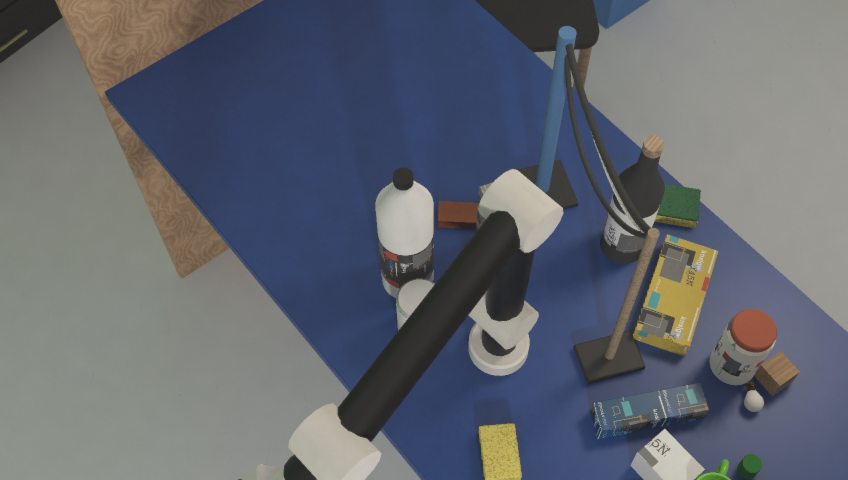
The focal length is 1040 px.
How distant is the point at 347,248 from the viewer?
70.76 inches

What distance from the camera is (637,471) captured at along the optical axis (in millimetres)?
1588

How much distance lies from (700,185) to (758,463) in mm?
1295

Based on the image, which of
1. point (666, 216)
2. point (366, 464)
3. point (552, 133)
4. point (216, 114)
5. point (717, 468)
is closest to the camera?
point (366, 464)

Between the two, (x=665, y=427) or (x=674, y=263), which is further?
(x=674, y=263)

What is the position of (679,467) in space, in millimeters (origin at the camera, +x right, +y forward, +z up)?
(378, 1533, -336)

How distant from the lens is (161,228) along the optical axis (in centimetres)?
240.7

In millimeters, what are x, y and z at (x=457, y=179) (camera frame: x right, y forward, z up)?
(60, 1868, 109)

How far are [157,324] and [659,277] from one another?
4.416 feet

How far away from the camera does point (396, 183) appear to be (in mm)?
1495

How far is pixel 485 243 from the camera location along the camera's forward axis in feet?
4.241

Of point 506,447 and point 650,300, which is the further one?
point 650,300

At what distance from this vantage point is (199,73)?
1.995 m

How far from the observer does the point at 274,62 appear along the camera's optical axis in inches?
79.04

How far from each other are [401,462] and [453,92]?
0.894 metres

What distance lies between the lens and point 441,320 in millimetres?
1255

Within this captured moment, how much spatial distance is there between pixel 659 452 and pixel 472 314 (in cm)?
34.5
